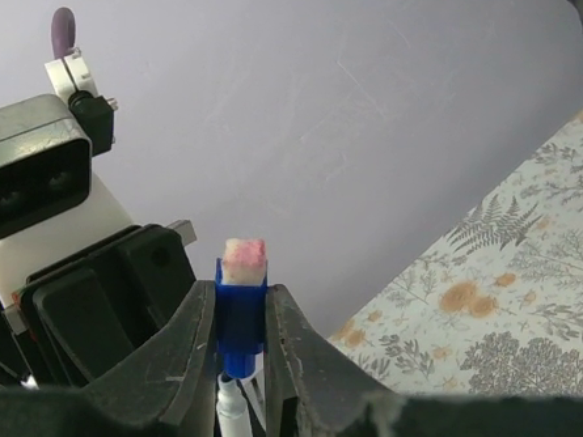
(1) If I'm looking through this camera, how far away is the blue cap near (x=240, y=323) in m? Round it.
Solution: 0.13
(2) If I'm looking through this camera, how far away is the spot at (x=359, y=192) in m? Round it.
Solution: 0.77
(3) If I'm looking through this camera, how far away is the spot at (x=203, y=216) in m? Round it.
Solution: 0.73
